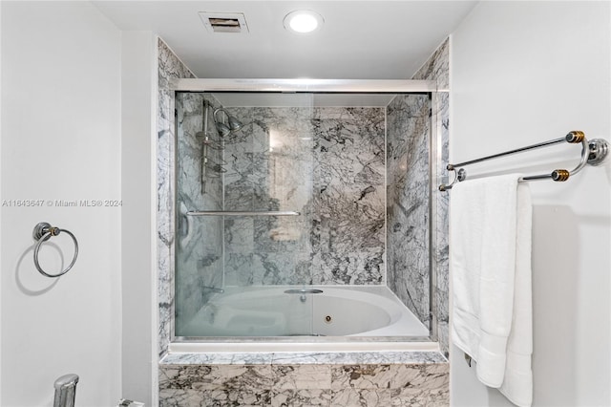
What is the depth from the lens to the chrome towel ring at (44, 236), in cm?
107.9
